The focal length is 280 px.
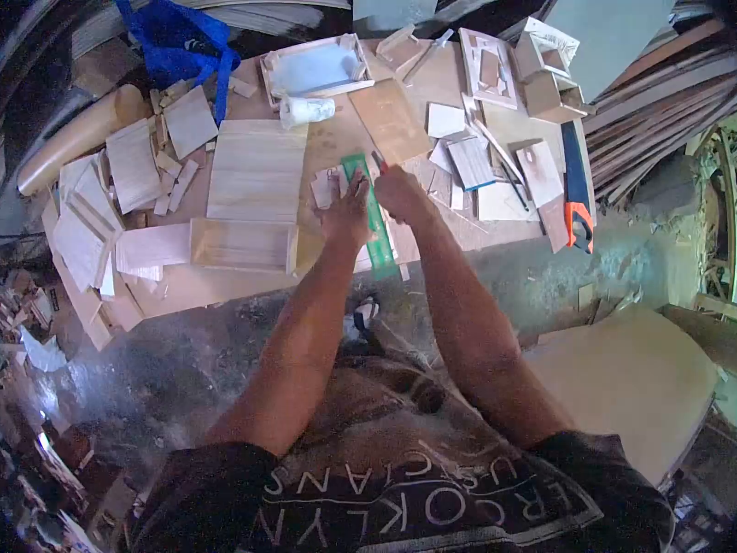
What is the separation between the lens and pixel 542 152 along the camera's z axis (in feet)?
1.840

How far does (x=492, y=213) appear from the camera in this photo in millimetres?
582

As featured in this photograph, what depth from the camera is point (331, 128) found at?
51.7 centimetres

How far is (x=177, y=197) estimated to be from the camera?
18.72 inches

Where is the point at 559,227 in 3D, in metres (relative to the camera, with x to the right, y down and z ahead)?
(0.499, -0.130, 0.609)

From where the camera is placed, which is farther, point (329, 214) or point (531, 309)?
point (531, 309)

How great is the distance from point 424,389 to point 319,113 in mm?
488

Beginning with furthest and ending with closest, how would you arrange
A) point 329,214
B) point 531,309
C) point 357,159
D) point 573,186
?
point 531,309
point 573,186
point 357,159
point 329,214

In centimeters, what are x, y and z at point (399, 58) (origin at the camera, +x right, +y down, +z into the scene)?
(6.8, -48.8, 49.3)

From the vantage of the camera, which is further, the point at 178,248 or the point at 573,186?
the point at 573,186

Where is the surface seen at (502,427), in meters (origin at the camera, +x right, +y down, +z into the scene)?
(0.121, 0.136, 0.208)

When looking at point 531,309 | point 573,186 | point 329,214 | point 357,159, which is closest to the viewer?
point 329,214

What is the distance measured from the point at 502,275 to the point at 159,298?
1.572 meters

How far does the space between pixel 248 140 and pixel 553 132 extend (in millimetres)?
752

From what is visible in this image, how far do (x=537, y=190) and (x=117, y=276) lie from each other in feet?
3.382

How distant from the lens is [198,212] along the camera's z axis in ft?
1.624

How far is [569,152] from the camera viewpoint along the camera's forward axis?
585 mm

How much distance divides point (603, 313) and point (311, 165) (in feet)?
8.402

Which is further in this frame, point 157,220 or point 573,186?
point 573,186

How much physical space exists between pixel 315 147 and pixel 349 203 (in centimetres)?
15.7

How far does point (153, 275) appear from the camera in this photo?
1.620ft

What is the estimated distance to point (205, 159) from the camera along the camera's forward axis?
476 mm

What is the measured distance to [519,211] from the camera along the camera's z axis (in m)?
0.591
